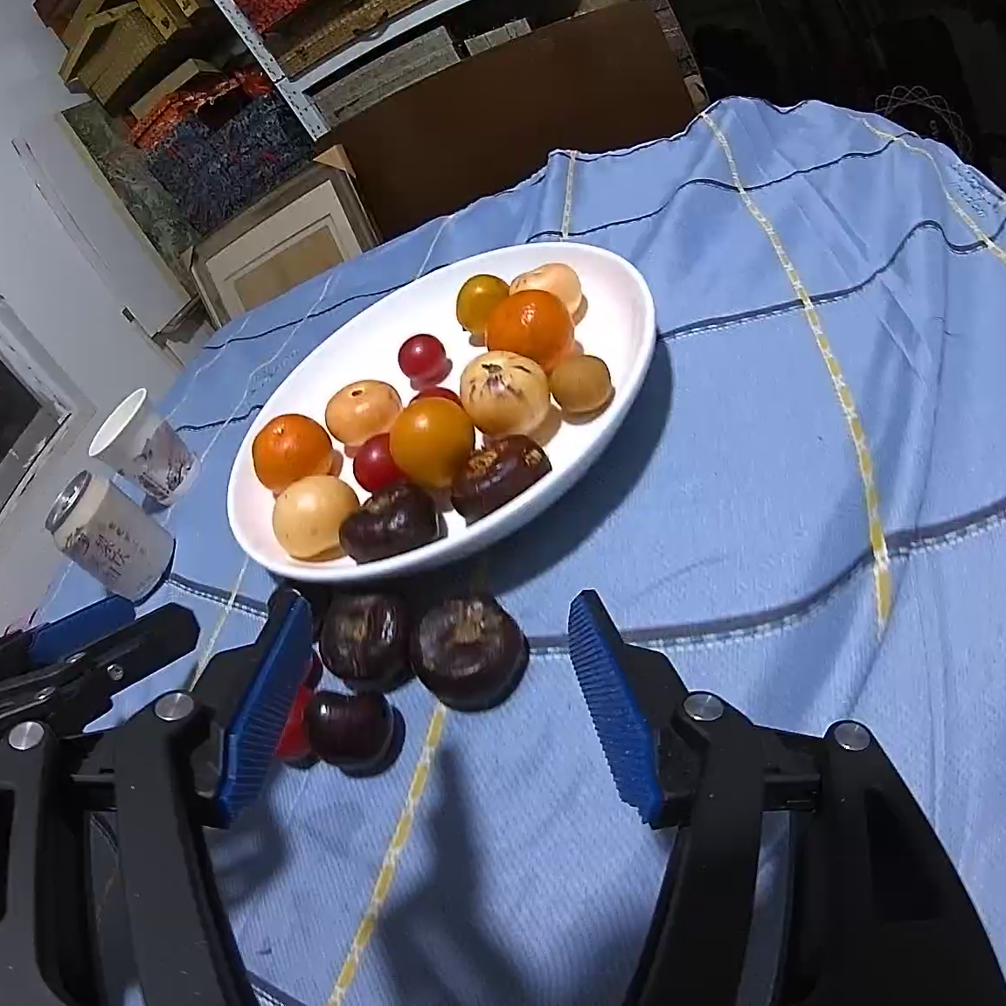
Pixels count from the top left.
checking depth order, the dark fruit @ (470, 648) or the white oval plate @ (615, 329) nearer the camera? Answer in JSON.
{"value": "dark fruit"}
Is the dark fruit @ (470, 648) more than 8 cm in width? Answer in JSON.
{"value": false}
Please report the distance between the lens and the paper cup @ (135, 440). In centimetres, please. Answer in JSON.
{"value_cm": 37.7}
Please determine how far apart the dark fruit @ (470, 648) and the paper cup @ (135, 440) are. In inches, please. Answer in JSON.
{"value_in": 13.2}
